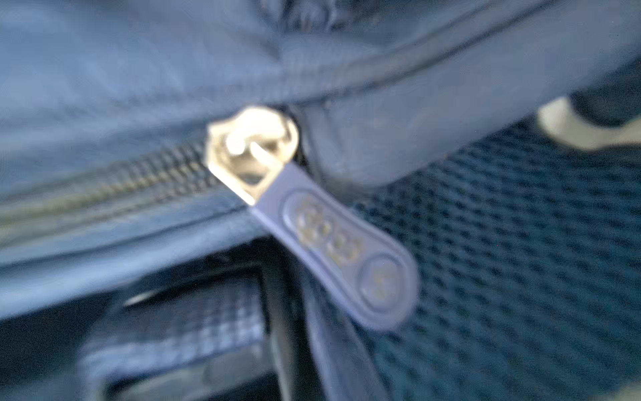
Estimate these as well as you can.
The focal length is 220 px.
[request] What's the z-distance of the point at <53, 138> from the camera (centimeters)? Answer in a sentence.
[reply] The point at <53, 138> sits 4.6 cm from the camera.
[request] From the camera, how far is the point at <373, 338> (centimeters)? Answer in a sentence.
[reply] The point at <373, 338> is at a depth of 6.3 cm.
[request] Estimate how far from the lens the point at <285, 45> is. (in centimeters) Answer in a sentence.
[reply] The picture puts the point at <285, 45> at a depth of 5.5 cm.
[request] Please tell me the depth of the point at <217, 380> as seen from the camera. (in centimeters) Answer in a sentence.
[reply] The camera is separated from the point at <217, 380> by 6.2 cm.
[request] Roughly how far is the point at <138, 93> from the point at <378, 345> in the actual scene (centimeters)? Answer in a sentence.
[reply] The direct distance between the point at <138, 93> and the point at <378, 345> works out to 8.3 cm.
